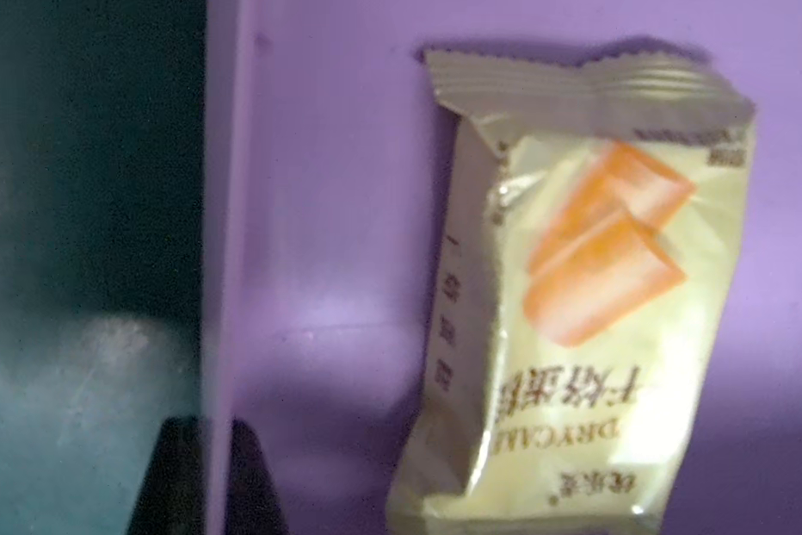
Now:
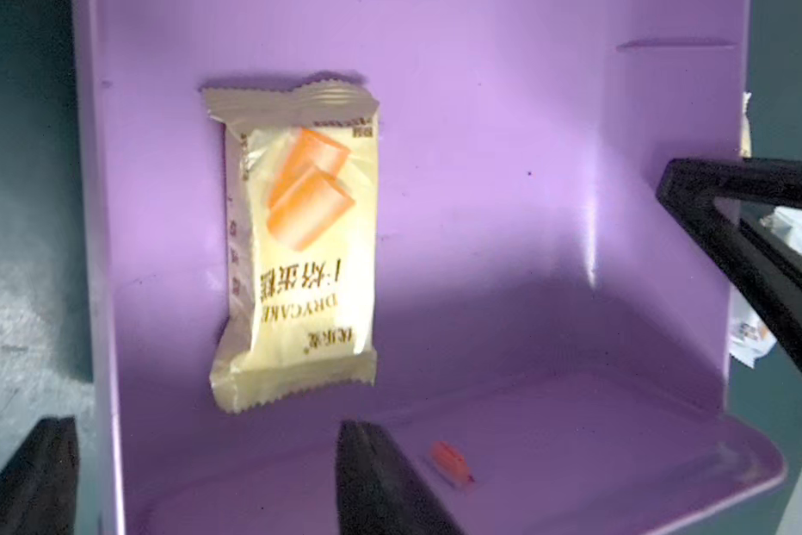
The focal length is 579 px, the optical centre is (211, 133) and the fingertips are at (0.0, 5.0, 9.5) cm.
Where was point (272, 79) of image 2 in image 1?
[548, 45]
